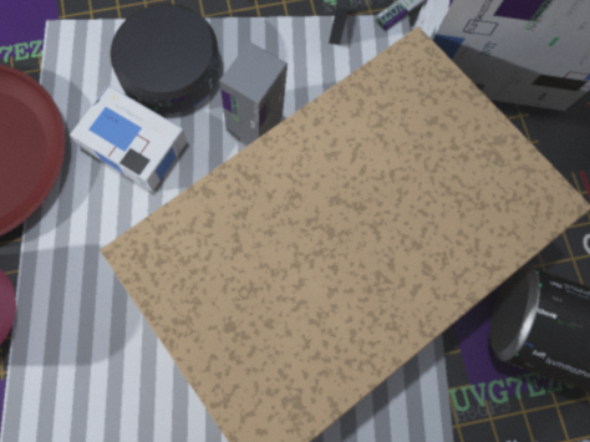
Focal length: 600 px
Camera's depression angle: 76 degrees
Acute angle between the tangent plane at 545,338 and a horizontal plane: 27 degrees
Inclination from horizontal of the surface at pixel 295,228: 0 degrees
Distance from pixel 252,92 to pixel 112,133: 12.2 centimetres
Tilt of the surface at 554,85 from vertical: 0 degrees
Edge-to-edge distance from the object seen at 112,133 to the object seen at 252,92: 3.2 centimetres
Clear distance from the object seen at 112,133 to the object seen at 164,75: 0.4 centimetres
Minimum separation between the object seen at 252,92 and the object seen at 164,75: 2.8 centimetres
